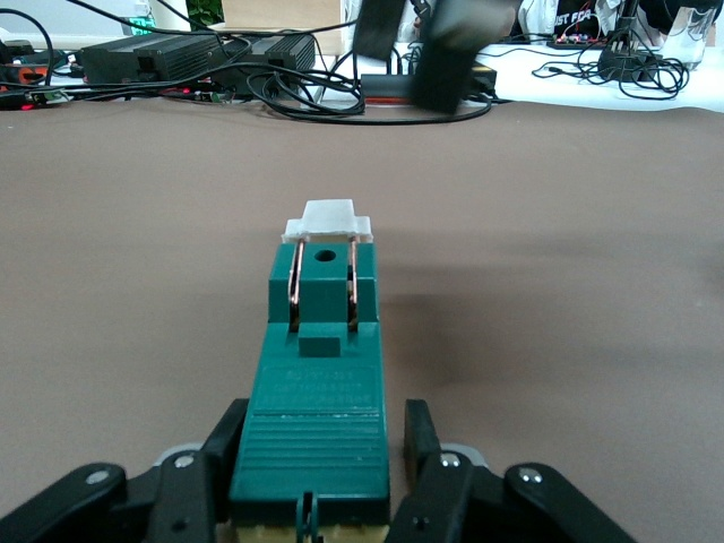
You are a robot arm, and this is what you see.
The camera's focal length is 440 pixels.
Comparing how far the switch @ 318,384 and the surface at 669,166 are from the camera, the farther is the surface at 669,166.
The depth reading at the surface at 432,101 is one hundred seventy-five millimetres.
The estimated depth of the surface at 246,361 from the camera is one hundred ninety-four millimetres.
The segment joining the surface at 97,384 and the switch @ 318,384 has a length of one hundred five millimetres.
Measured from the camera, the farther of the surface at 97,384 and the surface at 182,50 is the surface at 182,50.
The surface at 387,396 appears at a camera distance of one hundred seventy-nine millimetres.
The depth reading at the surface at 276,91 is five hundred fifty-nine millimetres.
